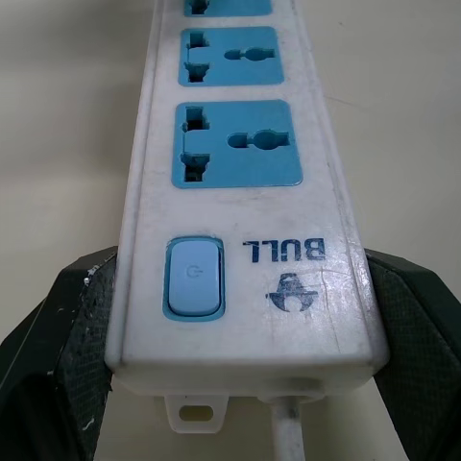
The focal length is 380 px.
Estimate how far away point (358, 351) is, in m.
0.07
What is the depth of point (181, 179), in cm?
9.6
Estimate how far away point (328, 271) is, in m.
0.08
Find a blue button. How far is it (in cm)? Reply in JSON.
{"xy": [194, 278], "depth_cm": 8.1}
